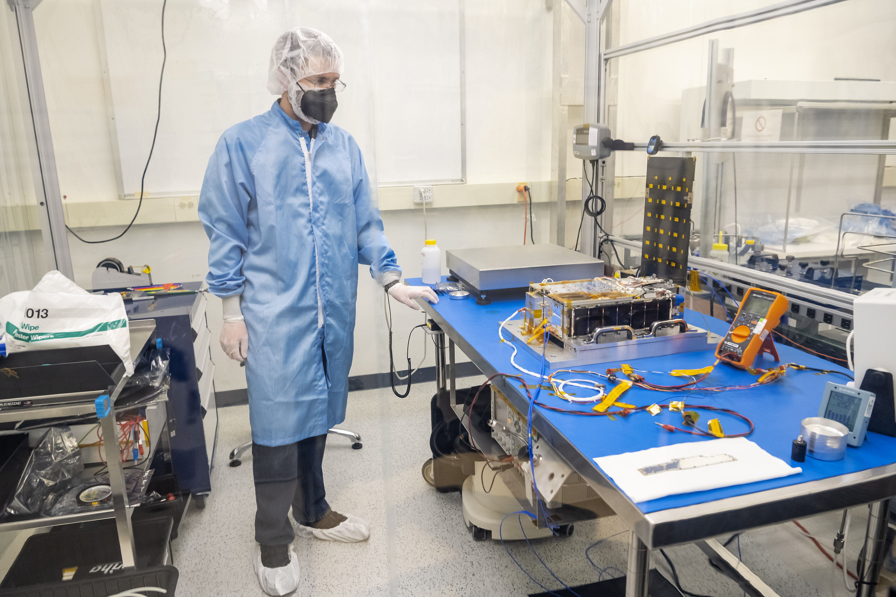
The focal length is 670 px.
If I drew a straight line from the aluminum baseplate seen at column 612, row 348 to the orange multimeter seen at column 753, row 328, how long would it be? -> 0.28m
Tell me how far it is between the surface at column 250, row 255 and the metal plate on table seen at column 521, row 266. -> 0.73m
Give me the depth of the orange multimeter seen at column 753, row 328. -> 1.37m
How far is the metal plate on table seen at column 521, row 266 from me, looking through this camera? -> 1.87m
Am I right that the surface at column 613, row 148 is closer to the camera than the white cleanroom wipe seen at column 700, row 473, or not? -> No
